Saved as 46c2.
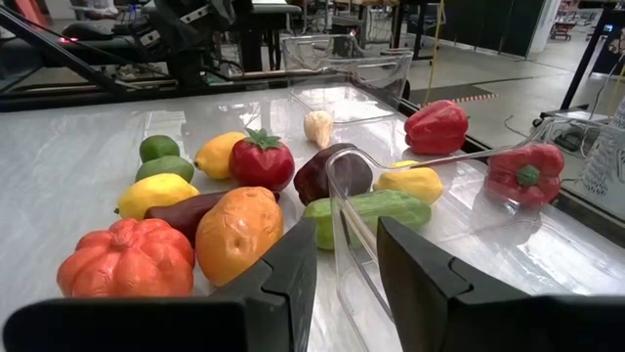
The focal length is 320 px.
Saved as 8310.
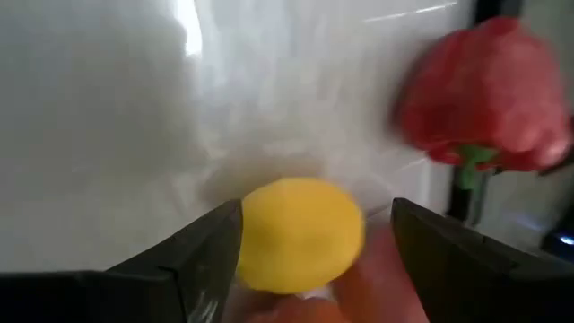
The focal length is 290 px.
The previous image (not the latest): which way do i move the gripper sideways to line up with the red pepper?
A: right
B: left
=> A: right
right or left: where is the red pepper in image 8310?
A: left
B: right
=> B: right
